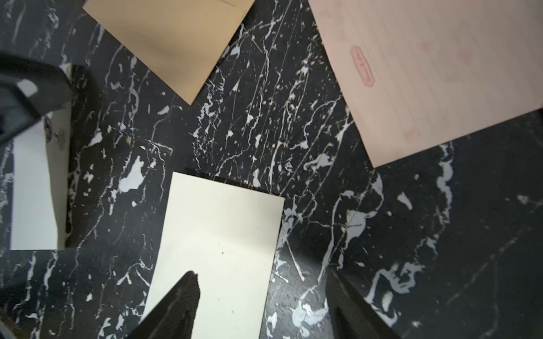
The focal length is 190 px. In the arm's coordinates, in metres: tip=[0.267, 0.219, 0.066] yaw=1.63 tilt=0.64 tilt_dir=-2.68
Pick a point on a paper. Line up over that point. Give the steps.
Paper: pixel (223, 220)
Where the gripper would land: (284, 249)
Offset right in the image ~ -0.054 m
Offset up in the image ~ 0.018 m
Image right, in the arm's axes = (cos(yaw), sin(yaw)) = (cos(1.63), sin(1.63)) = (-0.059, 0.998)
Image up, in the arm's axes = (-sin(yaw), cos(yaw)) = (-0.998, -0.059)
Move = offset right * image right + offset up * image up = -0.054 * (-0.059, 0.998) + 0.018 * (-0.998, -0.059) = (-0.015, -0.055) m
Target = tip + move = (0.267, 0.219) + (-0.015, -0.055) = (0.252, 0.164) m
Length of the move = sqrt((-0.015)**2 + (-0.055)**2) = 0.057 m
Lined up before the move (within 0.02 m)? 0.057 >= 0.02, so no
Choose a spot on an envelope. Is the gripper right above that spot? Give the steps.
Envelope: pixel (176, 34)
Where the gripper would land: (284, 249)
Offset right in the image ~ -0.114 m
Offset up in the image ~ 0.195 m
Image right, in the arm's axes = (cos(yaw), sin(yaw)) = (cos(1.63), sin(1.63)) = (-0.059, 0.998)
Image up, in the arm's axes = (-sin(yaw), cos(yaw)) = (-0.998, -0.059)
Move = offset right * image right + offset up * image up = -0.114 * (-0.059, 0.998) + 0.195 * (-0.998, -0.059) = (-0.188, -0.125) m
Target = tip + move = (0.267, 0.219) + (-0.188, -0.125) = (0.079, 0.094) m
Length of the move = sqrt((-0.188)**2 + (-0.125)**2) = 0.226 m
Lined up (within 0.02 m)? 0.226 >= 0.02, so no
